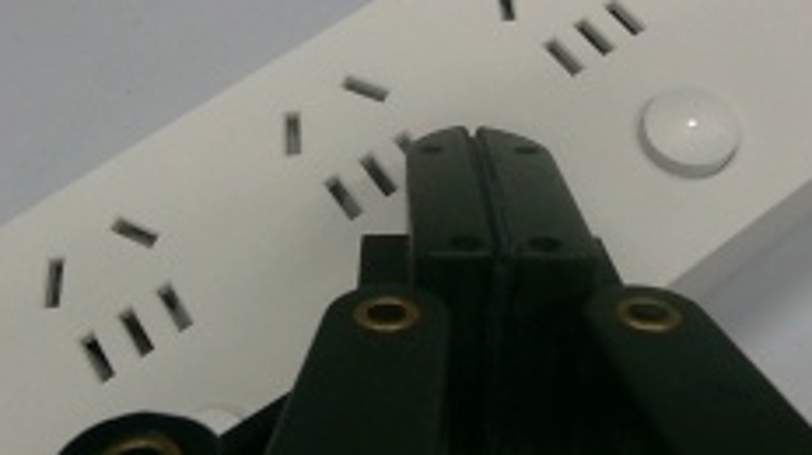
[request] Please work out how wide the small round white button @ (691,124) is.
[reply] 0.6 inches
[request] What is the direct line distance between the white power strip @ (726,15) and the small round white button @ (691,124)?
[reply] 0.9 inches
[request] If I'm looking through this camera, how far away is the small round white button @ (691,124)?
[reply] 4.4 inches
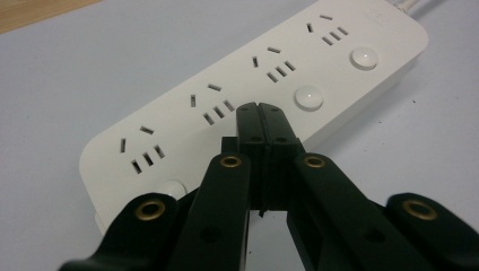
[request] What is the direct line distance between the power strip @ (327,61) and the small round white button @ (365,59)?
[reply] 0.8 inches
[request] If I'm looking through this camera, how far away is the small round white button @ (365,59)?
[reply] 5.2 inches
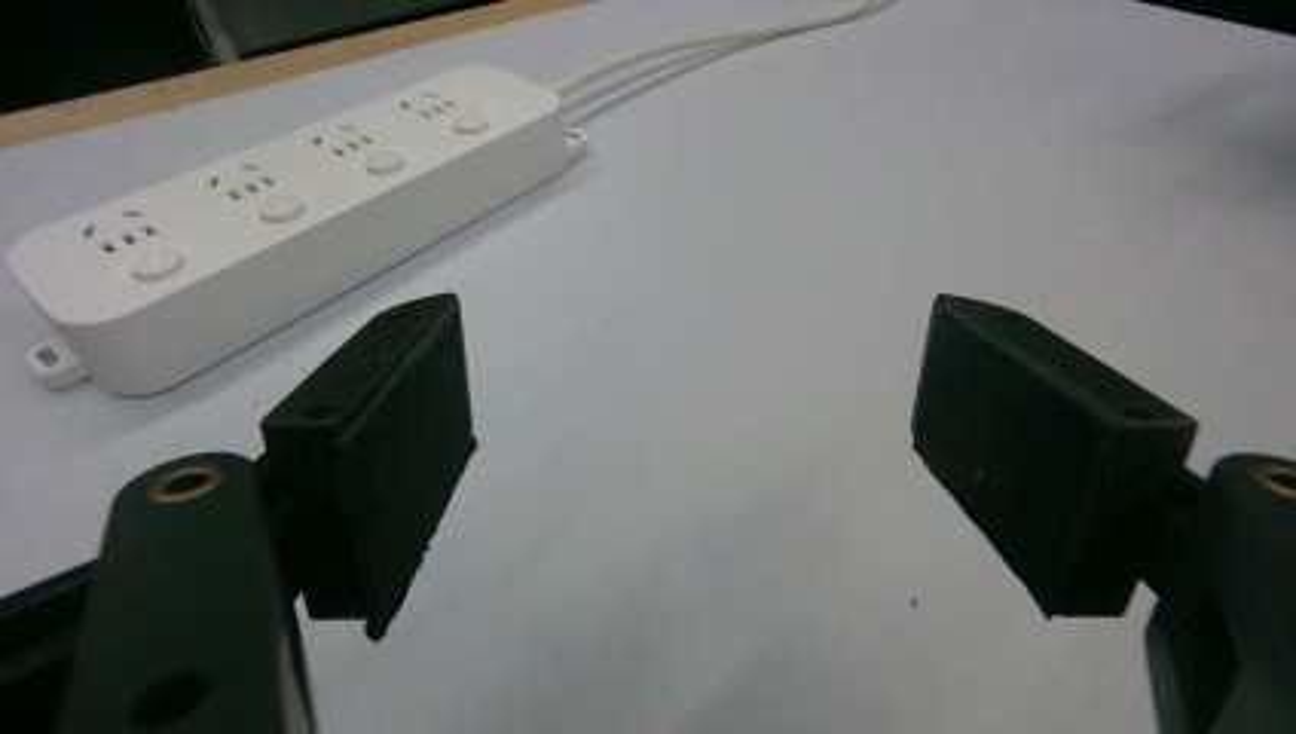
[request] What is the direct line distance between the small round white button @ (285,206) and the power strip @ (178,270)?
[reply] 1.6 inches
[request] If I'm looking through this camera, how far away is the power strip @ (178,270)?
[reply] 8.0 inches
